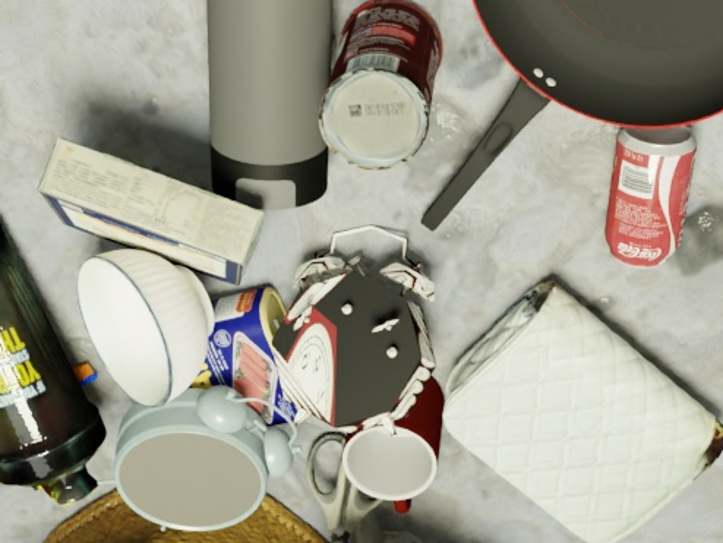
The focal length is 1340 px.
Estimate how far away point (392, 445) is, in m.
1.024
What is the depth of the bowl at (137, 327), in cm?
97.4
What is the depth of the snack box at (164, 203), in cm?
94.2
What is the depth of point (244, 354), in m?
1.025
